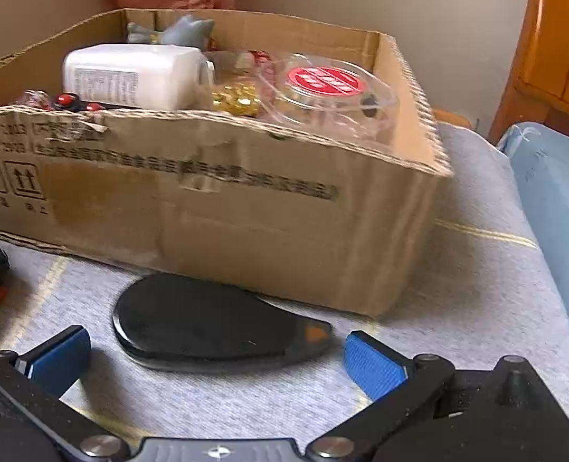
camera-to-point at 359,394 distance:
14.2 centimeters
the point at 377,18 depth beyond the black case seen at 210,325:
72.8 centimeters
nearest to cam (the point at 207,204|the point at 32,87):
The point at 207,204
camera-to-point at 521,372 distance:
8.0 centimeters
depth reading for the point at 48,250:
16.8 centimeters
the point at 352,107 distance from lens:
19.7 centimeters
